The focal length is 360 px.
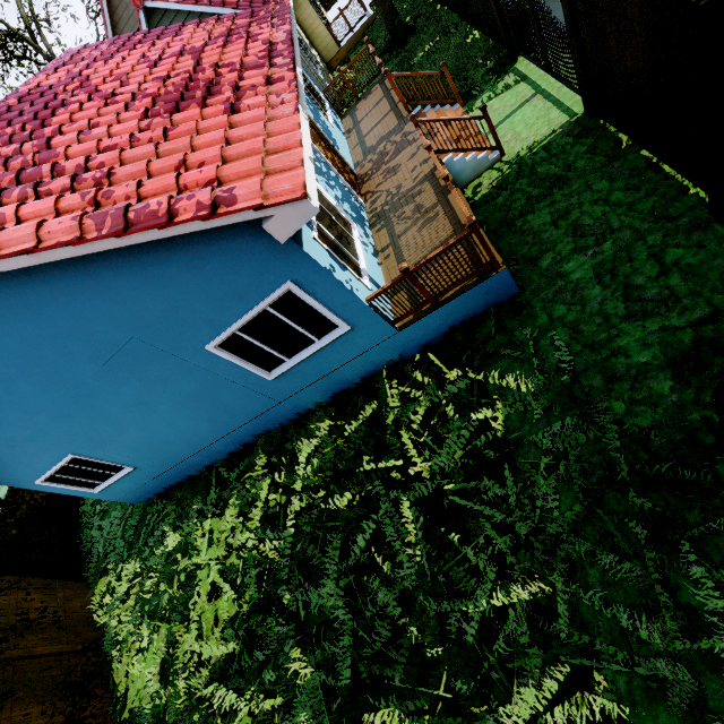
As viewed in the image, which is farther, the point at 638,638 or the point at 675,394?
the point at 675,394

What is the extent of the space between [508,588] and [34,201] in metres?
7.53

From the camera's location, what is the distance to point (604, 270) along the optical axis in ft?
17.6

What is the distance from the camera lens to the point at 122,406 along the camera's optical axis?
22.9 feet

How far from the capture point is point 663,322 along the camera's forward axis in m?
4.63

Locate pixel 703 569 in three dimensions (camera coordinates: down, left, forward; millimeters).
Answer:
(2008, -3299, 3502)

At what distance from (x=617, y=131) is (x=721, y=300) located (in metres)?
3.81

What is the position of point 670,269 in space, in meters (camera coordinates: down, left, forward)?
(-1.24, -4.14, 4.86)

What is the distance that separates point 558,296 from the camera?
18.5ft

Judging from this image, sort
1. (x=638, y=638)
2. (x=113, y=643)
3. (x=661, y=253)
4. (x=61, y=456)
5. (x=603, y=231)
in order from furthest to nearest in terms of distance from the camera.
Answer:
1. (x=113, y=643)
2. (x=61, y=456)
3. (x=603, y=231)
4. (x=661, y=253)
5. (x=638, y=638)

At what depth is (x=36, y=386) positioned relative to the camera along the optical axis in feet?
20.3

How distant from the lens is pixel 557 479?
4.60 metres

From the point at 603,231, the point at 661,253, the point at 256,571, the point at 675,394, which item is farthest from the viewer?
the point at 256,571

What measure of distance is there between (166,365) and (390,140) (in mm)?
7824

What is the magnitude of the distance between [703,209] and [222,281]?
6.67 metres

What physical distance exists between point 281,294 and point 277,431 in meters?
4.07

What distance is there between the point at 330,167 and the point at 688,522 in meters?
8.36

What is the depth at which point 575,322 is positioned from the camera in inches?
209

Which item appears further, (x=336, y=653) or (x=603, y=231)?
(x=603, y=231)

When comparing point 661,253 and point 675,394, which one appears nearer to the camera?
point 675,394

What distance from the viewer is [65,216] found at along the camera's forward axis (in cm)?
410

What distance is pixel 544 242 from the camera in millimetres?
6207

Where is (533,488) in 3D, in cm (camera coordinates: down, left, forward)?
(162, -220, 464)
